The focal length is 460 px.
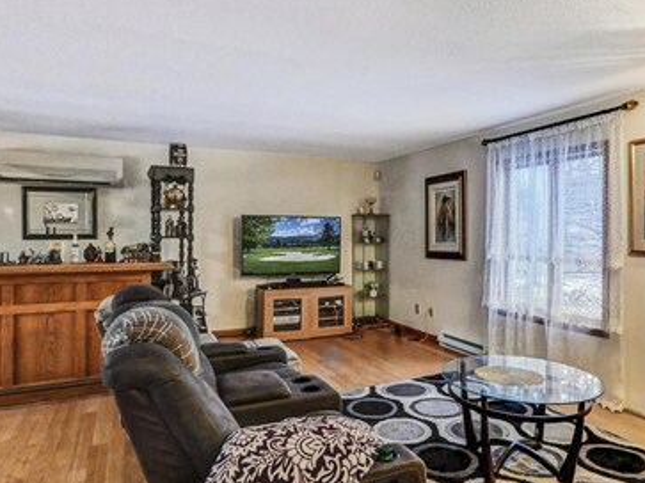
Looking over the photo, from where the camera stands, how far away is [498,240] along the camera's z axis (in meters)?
4.19

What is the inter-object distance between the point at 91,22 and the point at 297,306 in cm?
388

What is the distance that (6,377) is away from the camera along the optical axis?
3596 mm

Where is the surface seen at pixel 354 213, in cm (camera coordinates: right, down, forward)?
(47, -37, 630)

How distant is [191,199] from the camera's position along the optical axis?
5062 millimetres

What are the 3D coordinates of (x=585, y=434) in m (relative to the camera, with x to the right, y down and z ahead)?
(1.71, 1.25, 2.81)

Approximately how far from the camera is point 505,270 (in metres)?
4.12

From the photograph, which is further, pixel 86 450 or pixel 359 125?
pixel 359 125

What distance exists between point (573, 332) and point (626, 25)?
2.32 metres

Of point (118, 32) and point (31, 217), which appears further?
point (31, 217)

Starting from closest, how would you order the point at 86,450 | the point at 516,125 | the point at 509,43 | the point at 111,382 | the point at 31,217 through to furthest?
the point at 111,382, the point at 509,43, the point at 86,450, the point at 516,125, the point at 31,217

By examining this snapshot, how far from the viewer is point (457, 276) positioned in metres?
4.93

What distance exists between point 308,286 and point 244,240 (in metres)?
0.96

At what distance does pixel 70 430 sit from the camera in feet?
10.3

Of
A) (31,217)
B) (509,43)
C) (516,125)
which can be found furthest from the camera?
(31,217)

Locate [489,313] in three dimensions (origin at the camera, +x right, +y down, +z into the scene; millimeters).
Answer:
(1609, 688, 4248)

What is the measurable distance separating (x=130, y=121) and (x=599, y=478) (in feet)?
14.4

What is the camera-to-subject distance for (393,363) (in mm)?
4496

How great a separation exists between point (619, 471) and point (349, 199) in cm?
452

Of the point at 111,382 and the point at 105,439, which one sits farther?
the point at 105,439

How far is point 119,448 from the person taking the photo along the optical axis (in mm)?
2868

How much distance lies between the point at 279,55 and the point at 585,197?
2520 mm

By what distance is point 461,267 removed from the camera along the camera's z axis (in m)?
4.88
